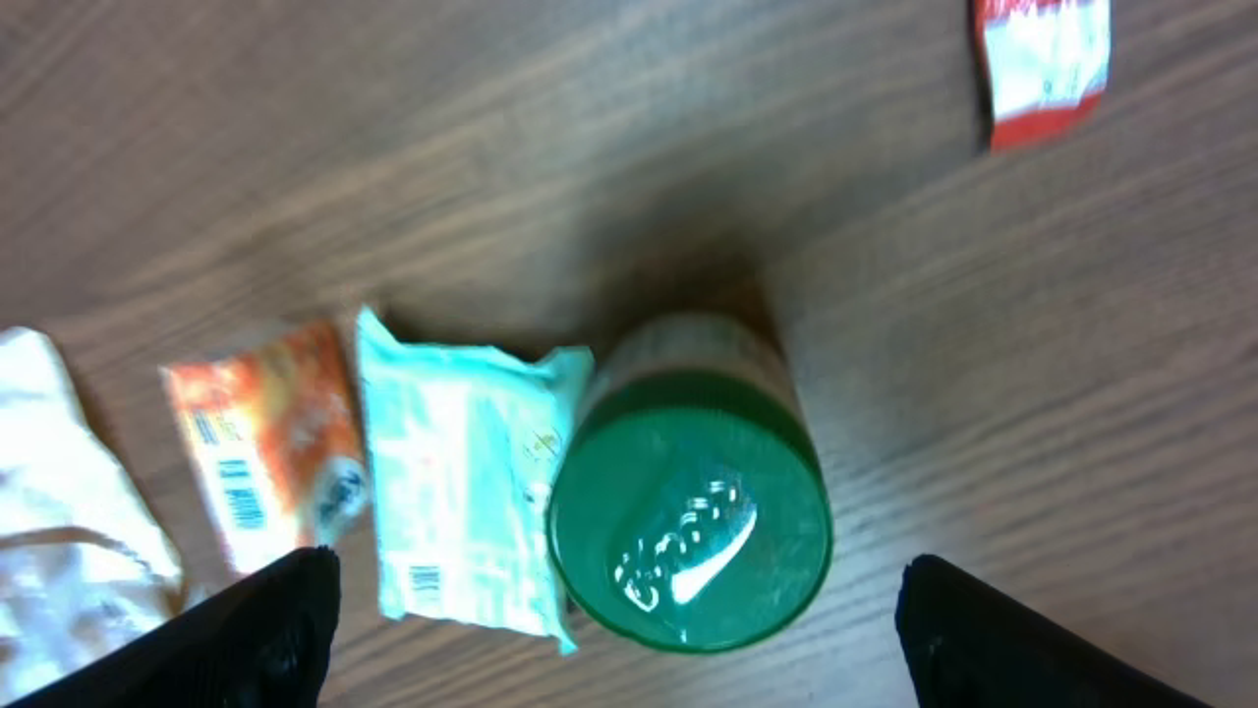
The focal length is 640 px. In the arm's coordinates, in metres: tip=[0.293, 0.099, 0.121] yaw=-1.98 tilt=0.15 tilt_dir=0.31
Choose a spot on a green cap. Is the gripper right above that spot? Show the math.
Green cap: at (688, 514)
Spot straight below the gripper: (644, 446)
Offset right in the picture ≈ 0.011 m
Offset up in the picture ≈ -0.015 m
Picture right, in the arm's axes = (cos(yaw), sin(yaw)) = (cos(-1.98), sin(-1.98)) = (-0.398, -0.917)
Picture up, in the arm's axes = (-sin(yaw), cos(yaw)) = (0.917, -0.398)
Move = offset right * picture right + offset up * picture up = 0.011 * (-0.398, -0.917) + (-0.015) * (0.917, -0.398) = (-0.018, -0.004) m
New position = tip + move = (0.293, 0.099) + (-0.018, -0.004) = (0.275, 0.095) m
Length of the move = sqrt((-0.018)^2 + (-0.004)^2) = 0.018 m
Lined up (within 0.02 m)? 0.018 < 0.02, so yes
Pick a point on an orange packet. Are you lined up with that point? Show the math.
Orange packet: at (260, 402)
Spot straight below the gripper: (644, 446)
Offset right in the picture ≈ -0.119 m
Offset up in the picture ≈ -0.012 m (measured parallel to the ground, though from here the point appears above the landing spot)
Picture right, in the arm's axes = (cos(yaw), sin(yaw)) = (cos(-1.98), sin(-1.98)) = (-0.398, -0.917)
Picture up, in the arm's axes = (-sin(yaw), cos(yaw)) = (0.917, -0.398)
Move = offset right * picture right + offset up * picture up = -0.119 * (-0.398, -0.917) + (-0.012) * (0.917, -0.398) = (0.036, 0.114) m
New position = tip + move = (0.293, 0.099) + (0.036, 0.114) = (0.329, 0.213) m
Length of the move = sqrt(0.036^2 + 0.114^2) = 0.120 m
Lined up (within 0.02 m)? 0.120 >= 0.02, so no
